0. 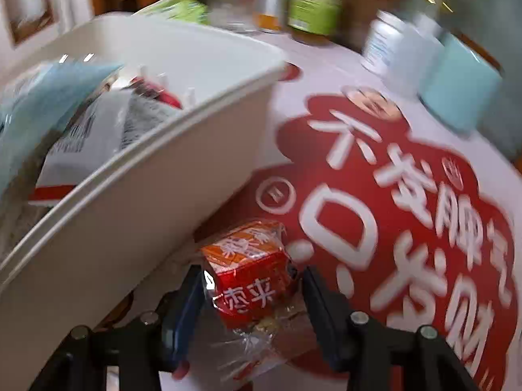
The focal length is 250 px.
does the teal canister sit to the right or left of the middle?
right
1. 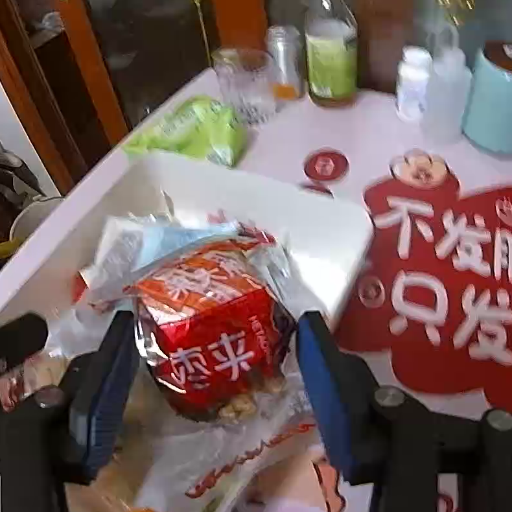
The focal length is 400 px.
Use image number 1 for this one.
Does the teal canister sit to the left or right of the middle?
right
